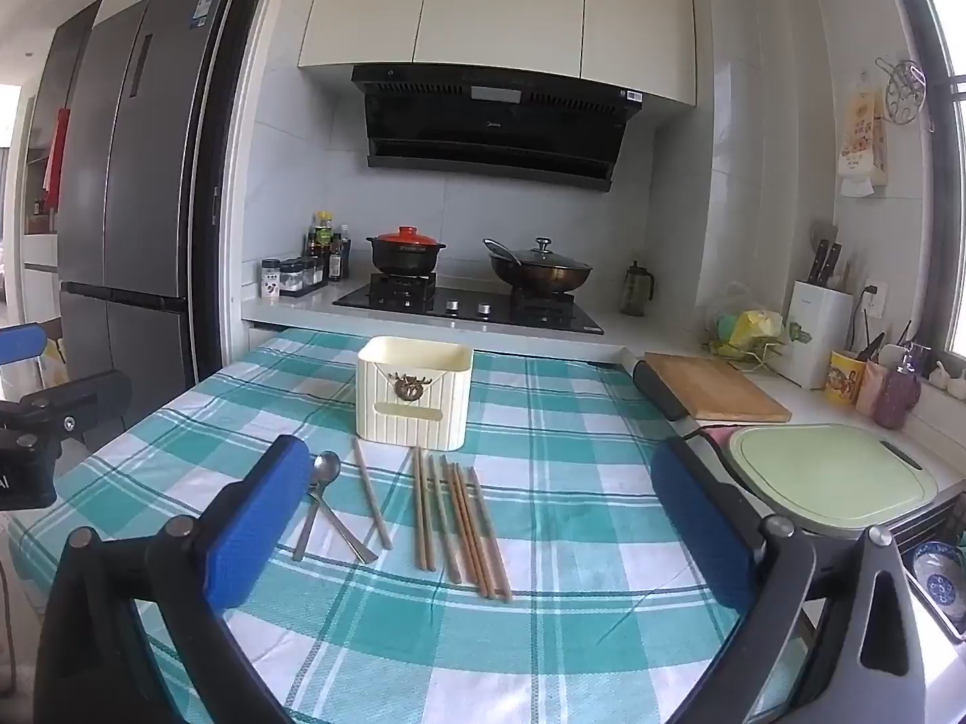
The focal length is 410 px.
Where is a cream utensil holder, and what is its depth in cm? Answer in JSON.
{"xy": [413, 385], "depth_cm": 54.5}
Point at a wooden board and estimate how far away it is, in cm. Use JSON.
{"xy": [709, 388], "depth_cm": 68.4}
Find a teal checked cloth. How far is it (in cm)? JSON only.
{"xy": [612, 628], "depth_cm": 27.8}
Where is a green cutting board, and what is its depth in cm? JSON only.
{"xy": [814, 488], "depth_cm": 35.7}
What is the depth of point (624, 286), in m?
1.469
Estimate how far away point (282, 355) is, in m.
0.835
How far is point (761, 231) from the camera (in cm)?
97.6
